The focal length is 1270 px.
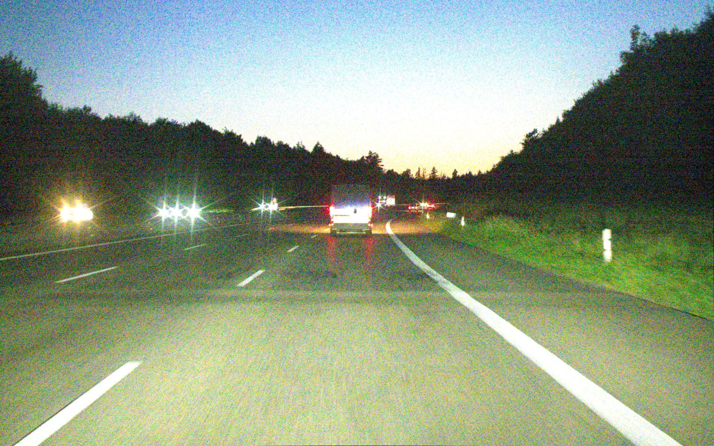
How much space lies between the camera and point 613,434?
331 inches

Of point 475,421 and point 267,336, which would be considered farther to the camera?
point 267,336

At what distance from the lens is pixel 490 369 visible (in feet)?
37.7

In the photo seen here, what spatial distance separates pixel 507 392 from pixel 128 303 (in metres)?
8.86

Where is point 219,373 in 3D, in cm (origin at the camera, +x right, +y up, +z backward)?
(-116, -133, -1094)

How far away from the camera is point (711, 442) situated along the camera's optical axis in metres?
8.12

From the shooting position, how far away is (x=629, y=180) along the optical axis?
52.0 meters

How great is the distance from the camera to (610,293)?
21.2 meters

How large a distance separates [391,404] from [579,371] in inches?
104

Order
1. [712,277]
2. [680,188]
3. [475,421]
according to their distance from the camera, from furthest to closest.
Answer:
[680,188] > [712,277] > [475,421]

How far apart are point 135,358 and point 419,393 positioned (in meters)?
3.23

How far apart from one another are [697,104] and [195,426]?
50278 mm

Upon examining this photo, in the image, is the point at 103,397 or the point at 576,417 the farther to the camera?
the point at 103,397

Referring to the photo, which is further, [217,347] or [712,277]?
[712,277]

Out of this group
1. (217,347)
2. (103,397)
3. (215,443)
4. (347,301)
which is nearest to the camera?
(215,443)

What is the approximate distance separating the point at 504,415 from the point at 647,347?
15.6ft

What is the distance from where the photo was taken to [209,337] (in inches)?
543

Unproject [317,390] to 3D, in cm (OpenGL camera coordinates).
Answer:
(-29, -135, -1007)

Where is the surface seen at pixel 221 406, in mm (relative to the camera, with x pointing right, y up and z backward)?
(-983, -1379, -9382)

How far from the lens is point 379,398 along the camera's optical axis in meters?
9.72

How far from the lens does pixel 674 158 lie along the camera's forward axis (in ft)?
163

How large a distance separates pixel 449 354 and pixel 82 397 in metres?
4.09

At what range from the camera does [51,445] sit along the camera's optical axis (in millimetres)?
7736
